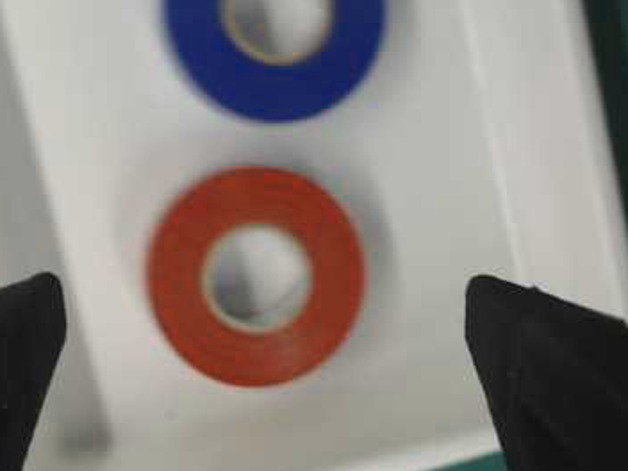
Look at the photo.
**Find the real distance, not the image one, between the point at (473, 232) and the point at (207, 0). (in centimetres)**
12.5

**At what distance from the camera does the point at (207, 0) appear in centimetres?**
36.7

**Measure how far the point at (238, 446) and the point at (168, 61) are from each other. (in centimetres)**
13.0

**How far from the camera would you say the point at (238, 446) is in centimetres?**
38.7

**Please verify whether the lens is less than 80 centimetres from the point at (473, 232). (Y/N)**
Y

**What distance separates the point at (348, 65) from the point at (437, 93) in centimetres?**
4.2

